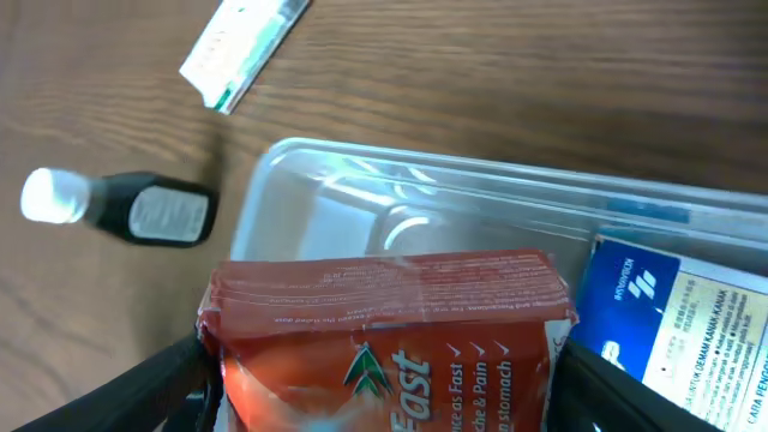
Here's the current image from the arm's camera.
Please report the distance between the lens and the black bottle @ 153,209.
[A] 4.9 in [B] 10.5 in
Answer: B
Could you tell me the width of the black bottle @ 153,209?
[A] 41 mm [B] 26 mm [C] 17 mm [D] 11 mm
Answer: A
